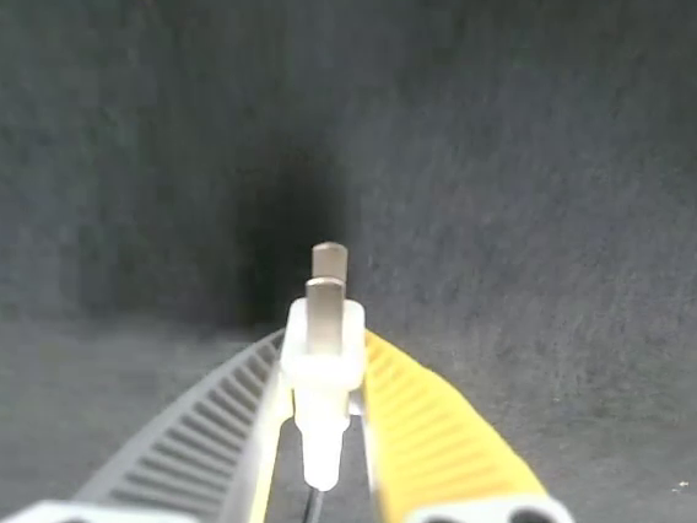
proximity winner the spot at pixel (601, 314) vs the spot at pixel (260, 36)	The spot at pixel (260, 36).
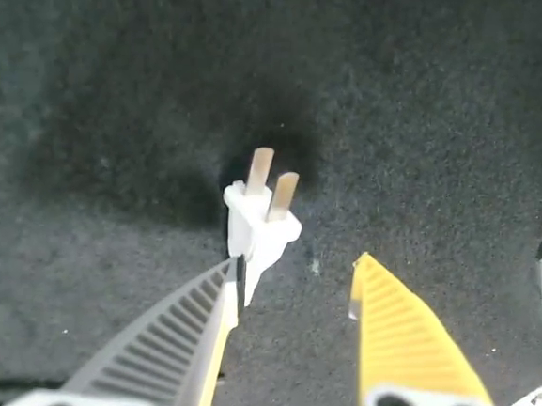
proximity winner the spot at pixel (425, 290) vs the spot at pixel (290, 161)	The spot at pixel (290, 161).
